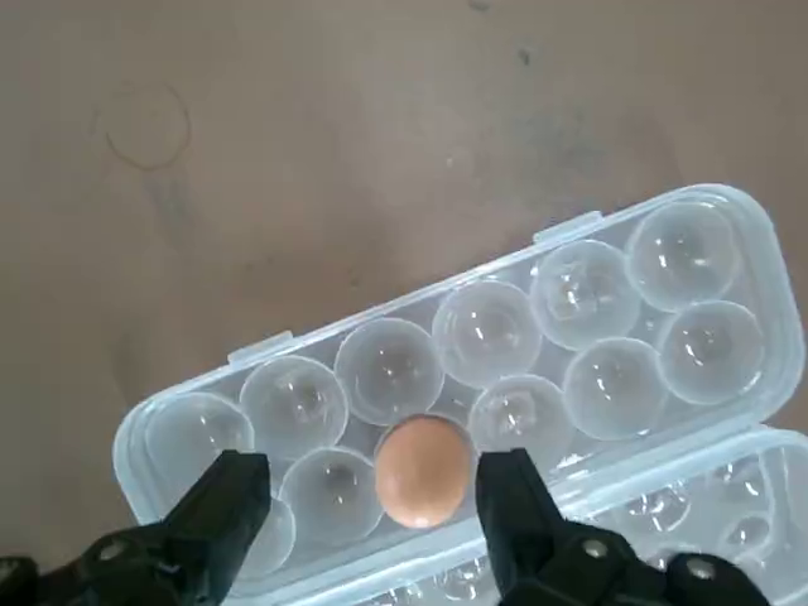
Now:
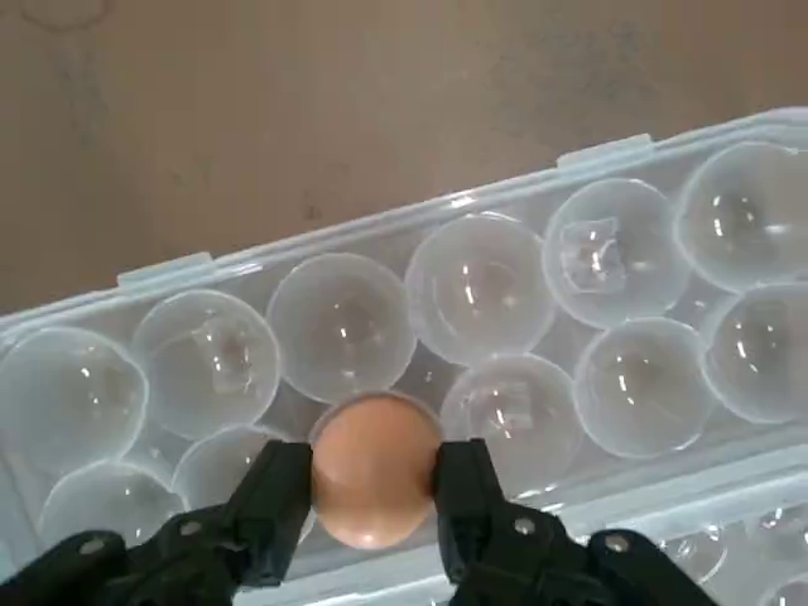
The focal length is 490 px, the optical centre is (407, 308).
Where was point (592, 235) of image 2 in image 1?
[567, 278]
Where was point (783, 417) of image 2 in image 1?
[721, 398]
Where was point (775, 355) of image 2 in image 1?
[715, 351]
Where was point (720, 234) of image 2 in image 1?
[664, 265]
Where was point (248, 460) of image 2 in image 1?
[328, 471]
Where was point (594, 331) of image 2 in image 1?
[573, 353]
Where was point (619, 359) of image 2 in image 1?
[596, 367]
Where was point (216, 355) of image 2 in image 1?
[298, 399]
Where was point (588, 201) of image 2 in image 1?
[560, 259]
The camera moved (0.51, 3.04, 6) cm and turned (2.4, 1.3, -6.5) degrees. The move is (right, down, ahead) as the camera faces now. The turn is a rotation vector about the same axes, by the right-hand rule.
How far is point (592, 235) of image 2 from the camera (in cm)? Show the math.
Match in image 1: (567, 278)
Lens distortion: small
Without the rotation = (567, 278) rotated by (-2.4, -1.3, 6.5) degrees = (556, 316)
Disparity in y = 316 - 235 = 81 px
Pixels from centre = 316 - 308 = 8 px
Depth = (focal length × move down - pixels from centre × move ahead) / disparity = (490 × 3.04 - 8 × 6) / 81 = (1489.6 - 48) / 81 = 1441.6 / 81 = 17.8 cm
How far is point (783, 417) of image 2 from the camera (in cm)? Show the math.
Match in image 1: (721, 398)
Lens distortion: small
Without the rotation = (721, 398) rotated by (-2.4, -1.3, 6.5) degrees = (695, 452)
Disparity in x = 695 - 783 = -88 px
Pixels from centre = 695 - 407 = 288 px
Depth = (focal length × move right - pixels from centre × move ahead) / disparity = (490 × 0.51 - 288 × 6) / (-88) = (249.9 - 1728) / (-88) = -1478.1 / (-88) = 16.8 cm
